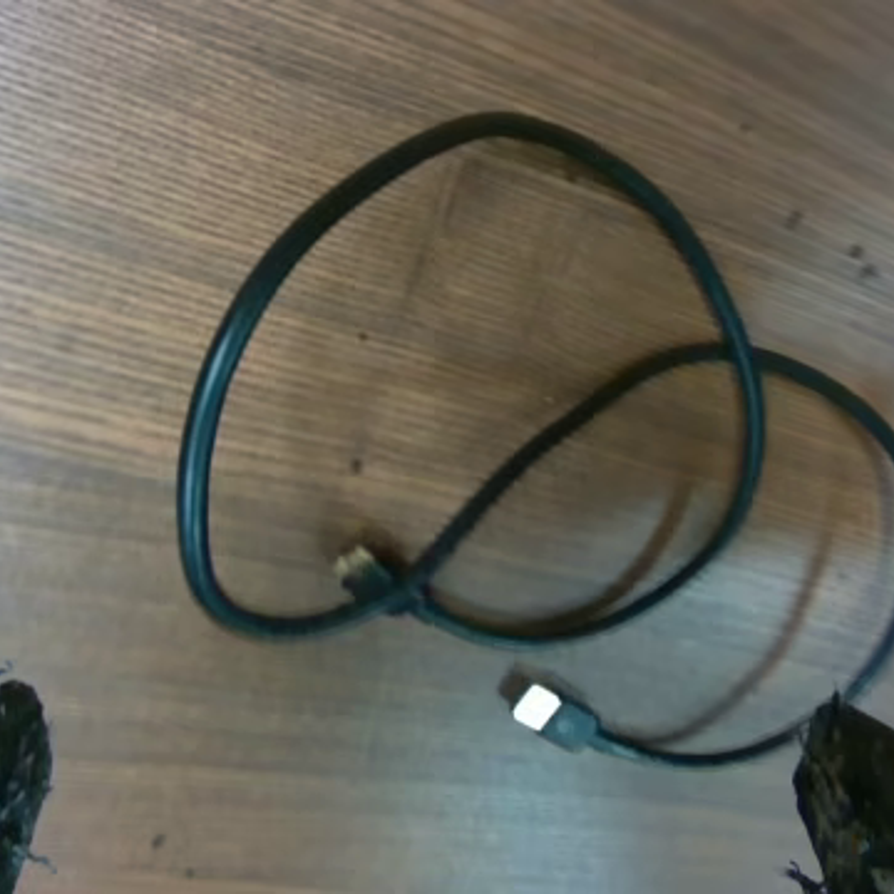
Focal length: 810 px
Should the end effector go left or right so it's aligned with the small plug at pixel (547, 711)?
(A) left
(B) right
B
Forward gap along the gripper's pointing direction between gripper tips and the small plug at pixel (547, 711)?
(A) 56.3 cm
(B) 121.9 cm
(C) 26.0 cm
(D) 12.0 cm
D
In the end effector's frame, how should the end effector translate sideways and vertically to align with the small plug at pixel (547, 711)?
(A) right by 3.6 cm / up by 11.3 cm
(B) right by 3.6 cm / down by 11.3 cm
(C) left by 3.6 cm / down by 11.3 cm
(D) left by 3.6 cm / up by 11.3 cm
B
